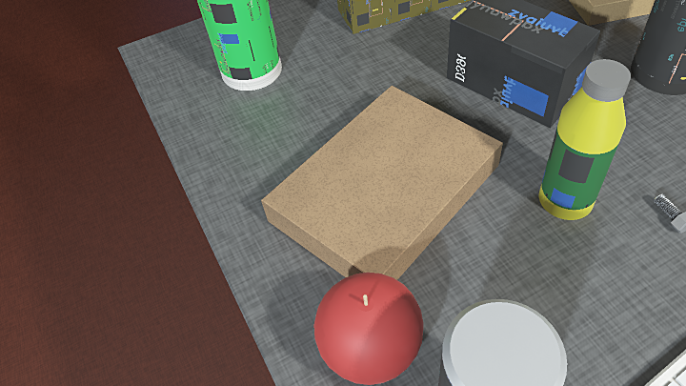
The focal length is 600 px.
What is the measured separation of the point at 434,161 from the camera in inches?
20.31

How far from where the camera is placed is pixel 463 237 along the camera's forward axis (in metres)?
0.504

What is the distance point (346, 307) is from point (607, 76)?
23.9 centimetres

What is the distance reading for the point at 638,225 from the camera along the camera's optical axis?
495 millimetres

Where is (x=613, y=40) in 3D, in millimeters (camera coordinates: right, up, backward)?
(299, 168, -641)

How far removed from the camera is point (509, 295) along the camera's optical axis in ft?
1.534

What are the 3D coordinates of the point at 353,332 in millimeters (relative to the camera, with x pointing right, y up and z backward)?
(7, -90, -390)

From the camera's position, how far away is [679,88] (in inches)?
22.66

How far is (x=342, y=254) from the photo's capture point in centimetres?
46.7

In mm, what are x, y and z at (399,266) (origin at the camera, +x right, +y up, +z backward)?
(45, -58, -473)

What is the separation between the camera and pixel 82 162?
178.0 centimetres

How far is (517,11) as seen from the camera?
56.4 centimetres

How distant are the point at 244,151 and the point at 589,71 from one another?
1.070ft

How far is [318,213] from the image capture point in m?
0.493

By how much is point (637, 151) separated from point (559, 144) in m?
0.141
